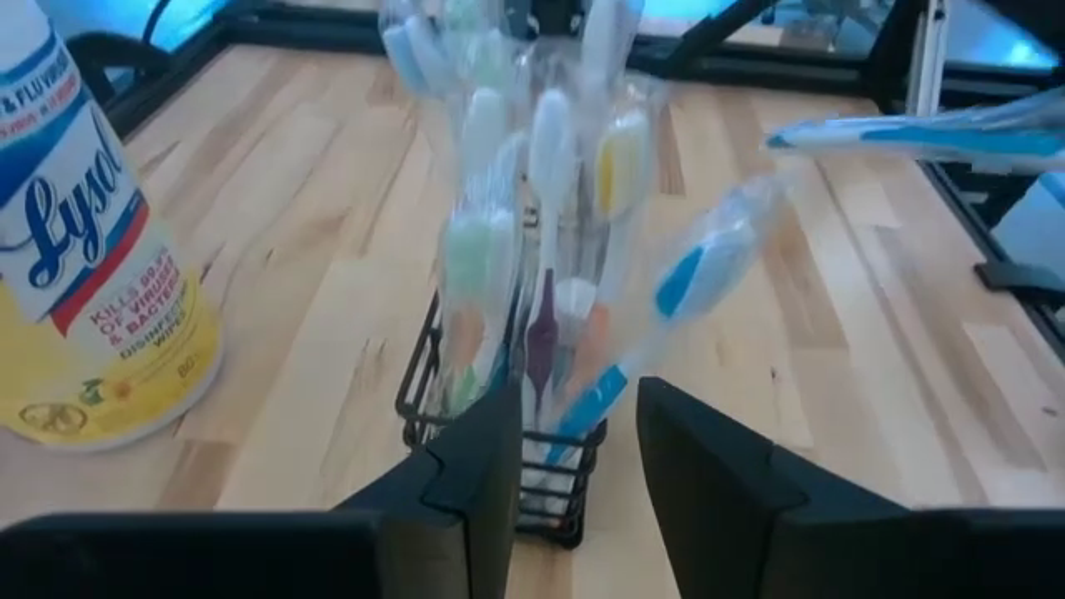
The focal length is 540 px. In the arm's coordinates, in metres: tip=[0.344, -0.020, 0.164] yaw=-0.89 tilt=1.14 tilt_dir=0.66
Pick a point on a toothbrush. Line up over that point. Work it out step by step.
Toothbrush: pixel (553, 142)
Where the gripper would land: below the picture
Offset right in the picture: about -0.007 m
Offset up in the picture: about 0.079 m
Picture right, in the arm's axes = (cos(yaw), sin(yaw)) = (cos(-0.89), sin(-0.89)) = (0.629, -0.777)
Picture up, in the arm's axes = (-sin(yaw), cos(yaw)) = (0.777, 0.629)
Move = offset right * picture right + offset up * picture up = -0.007 * (0.629, -0.777) + 0.079 * (0.777, 0.629) = (0.057, 0.055) m
Target = tip + move = (0.344, -0.020) + (0.057, 0.055) = (0.401, 0.035) m
Distance to move = sqrt(0.057^2 + 0.055^2) = 0.079 m
Lined up before moving (within 0.02 m)? 0.079 >= 0.02, so no
